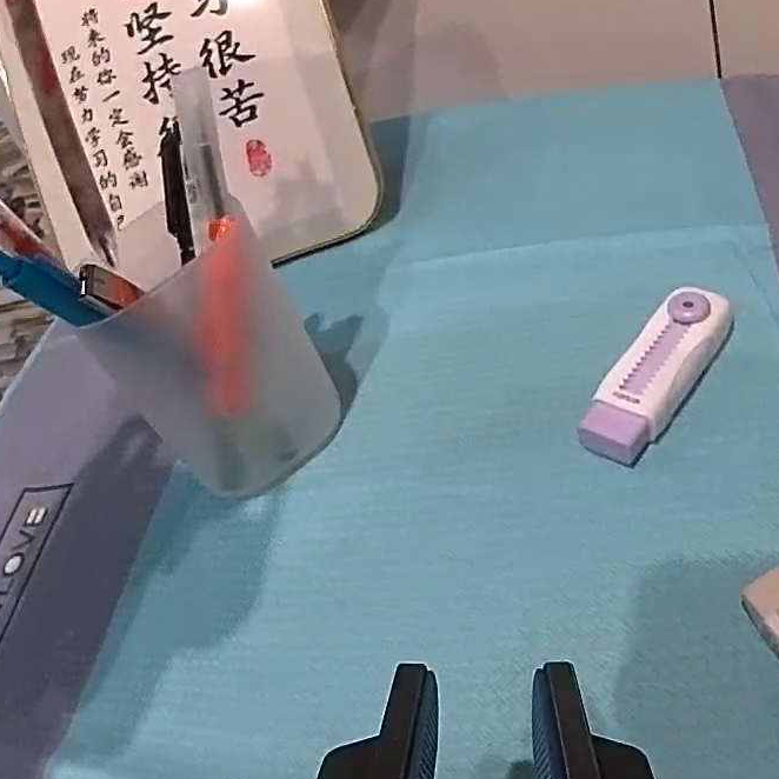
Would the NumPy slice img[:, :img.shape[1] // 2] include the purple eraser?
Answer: No
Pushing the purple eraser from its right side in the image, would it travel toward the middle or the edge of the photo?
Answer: The middle
